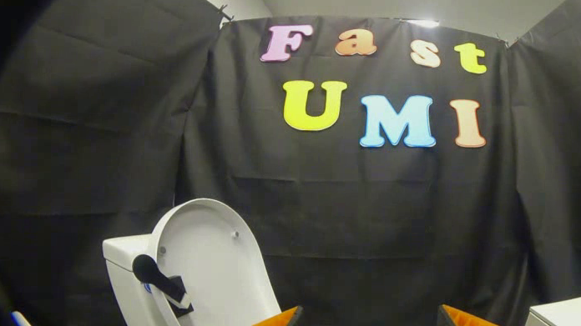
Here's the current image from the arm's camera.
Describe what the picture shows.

A white toilet with its lid raised and a black object beside it stands in front of dark curtains with colourful letters on them, and orange gripper tips show at the bottom edge.

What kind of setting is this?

An indoor area enclosed by black curtains

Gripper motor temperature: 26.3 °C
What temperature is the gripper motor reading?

The gripper motor reads 26.3 °C.

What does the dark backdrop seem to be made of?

It seems to be made of black fabric.

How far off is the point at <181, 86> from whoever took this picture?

1.53 meters.

